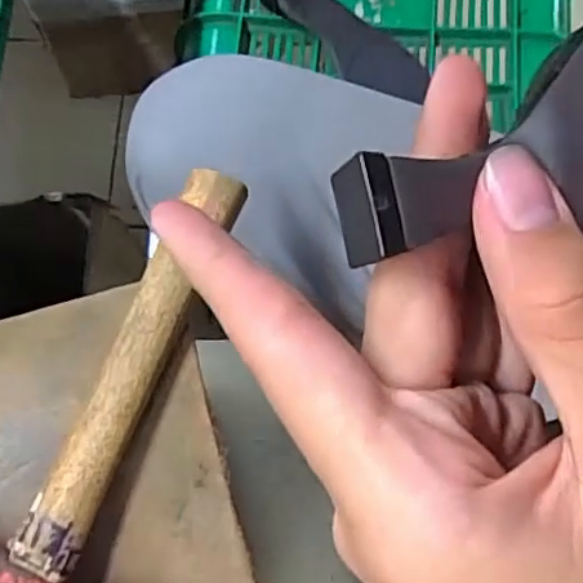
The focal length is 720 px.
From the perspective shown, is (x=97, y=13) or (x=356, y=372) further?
(x=97, y=13)

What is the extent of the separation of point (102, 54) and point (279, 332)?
1.24m

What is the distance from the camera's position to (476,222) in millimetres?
133

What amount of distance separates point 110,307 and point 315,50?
1.431 feet

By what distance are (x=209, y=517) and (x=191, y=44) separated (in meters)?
0.56

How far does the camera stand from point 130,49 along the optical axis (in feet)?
4.08

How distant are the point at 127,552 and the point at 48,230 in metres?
0.72

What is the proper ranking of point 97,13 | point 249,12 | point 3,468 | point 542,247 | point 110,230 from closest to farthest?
point 542,247, point 3,468, point 249,12, point 110,230, point 97,13

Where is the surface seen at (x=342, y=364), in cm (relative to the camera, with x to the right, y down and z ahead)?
(0.9, 1.3, 13.2)

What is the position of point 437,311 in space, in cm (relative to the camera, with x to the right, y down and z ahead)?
(2.9, 0.4, 14.4)

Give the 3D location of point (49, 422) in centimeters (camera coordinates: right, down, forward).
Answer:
(-10.8, 5.9, 31.4)

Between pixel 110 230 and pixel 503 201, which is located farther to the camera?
pixel 110 230

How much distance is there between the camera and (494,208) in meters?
0.13

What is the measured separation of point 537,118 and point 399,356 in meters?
0.05

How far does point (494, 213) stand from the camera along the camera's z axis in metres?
0.13

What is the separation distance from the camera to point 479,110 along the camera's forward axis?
155 millimetres

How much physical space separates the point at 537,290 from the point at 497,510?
0.04m

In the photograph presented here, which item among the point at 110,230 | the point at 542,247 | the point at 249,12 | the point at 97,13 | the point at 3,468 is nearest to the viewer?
the point at 542,247

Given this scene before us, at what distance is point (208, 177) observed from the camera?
33.9 centimetres

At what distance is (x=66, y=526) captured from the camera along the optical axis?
276mm

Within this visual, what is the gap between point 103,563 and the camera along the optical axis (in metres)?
0.29

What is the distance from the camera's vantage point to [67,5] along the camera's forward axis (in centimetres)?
113.1
